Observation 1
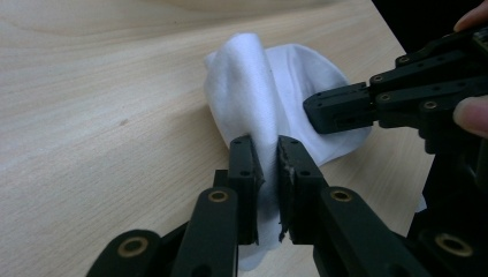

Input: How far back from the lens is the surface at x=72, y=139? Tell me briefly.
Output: About 11.0 cm from the camera.
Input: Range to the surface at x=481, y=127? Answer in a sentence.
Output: It's 10.6 cm away.
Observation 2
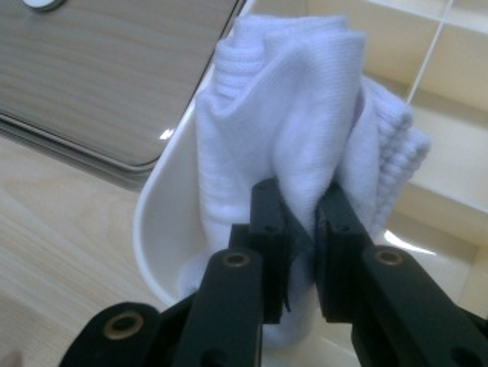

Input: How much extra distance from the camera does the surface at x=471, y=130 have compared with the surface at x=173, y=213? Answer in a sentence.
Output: The gap is 4.3 cm.
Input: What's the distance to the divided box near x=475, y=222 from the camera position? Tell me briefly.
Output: 11.8 cm or so.
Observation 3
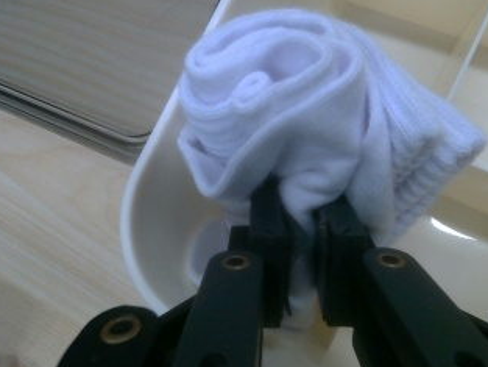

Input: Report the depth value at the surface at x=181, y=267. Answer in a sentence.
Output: It's about 9.2 cm away.
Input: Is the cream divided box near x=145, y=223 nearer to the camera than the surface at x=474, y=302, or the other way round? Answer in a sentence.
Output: That would be the cream divided box near x=145, y=223.
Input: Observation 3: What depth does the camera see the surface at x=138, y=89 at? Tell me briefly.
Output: 17.7 cm from the camera.
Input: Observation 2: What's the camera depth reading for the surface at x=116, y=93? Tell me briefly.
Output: Roughly 20.7 cm from the viewpoint.
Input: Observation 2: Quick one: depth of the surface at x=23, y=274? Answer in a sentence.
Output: That's 20.0 cm.
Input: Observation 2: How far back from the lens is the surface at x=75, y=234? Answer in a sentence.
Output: It's 19.7 cm away.
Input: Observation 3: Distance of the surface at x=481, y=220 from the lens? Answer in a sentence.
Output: The depth is 12.9 cm.
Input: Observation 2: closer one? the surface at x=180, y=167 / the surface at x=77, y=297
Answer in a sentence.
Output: I'd say the surface at x=180, y=167.
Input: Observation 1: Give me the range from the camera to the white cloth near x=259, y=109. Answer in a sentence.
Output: It's roughly 9.2 cm from the lens.
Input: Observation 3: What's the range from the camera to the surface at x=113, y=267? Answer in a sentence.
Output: I'd say 17.2 cm.
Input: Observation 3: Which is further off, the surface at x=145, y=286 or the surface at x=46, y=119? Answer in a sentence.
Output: The more distant is the surface at x=46, y=119.
